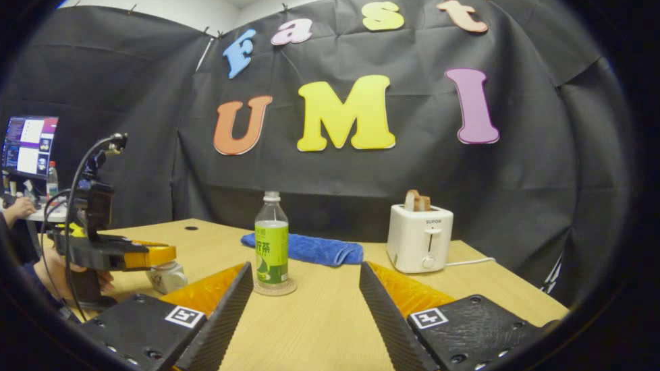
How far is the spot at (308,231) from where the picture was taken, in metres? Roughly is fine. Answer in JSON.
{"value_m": 0.78}

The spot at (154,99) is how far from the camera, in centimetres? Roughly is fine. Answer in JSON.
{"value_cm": 85}

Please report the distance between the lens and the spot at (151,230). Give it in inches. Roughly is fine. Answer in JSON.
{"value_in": 24}

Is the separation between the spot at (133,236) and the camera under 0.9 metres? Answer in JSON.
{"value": true}

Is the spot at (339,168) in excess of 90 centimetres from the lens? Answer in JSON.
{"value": false}

